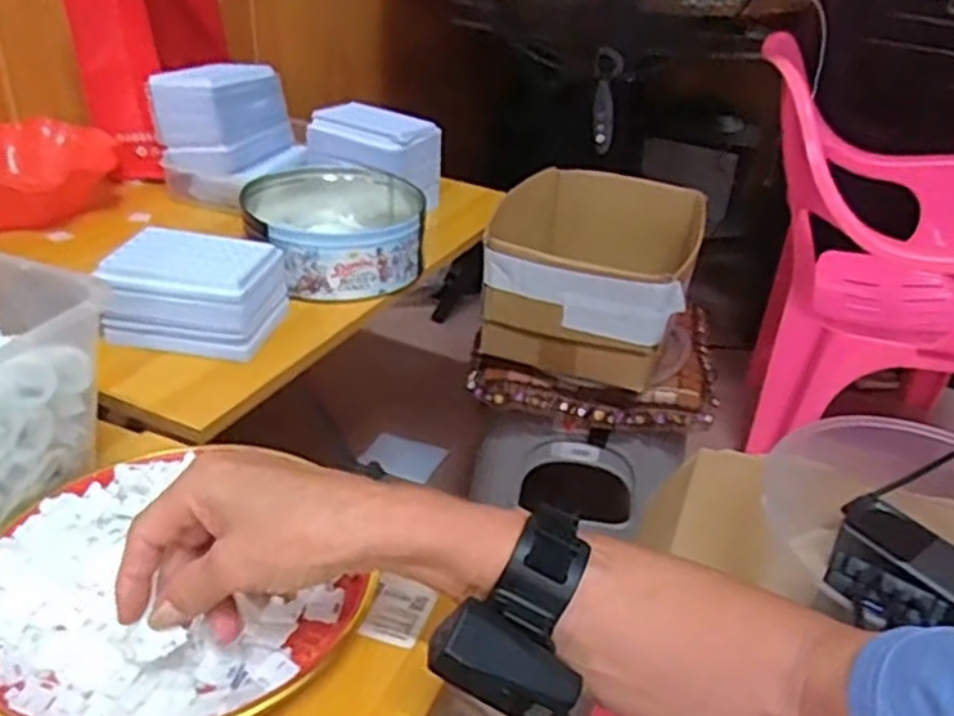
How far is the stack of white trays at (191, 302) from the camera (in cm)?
74.4
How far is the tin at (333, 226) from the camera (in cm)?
86.6
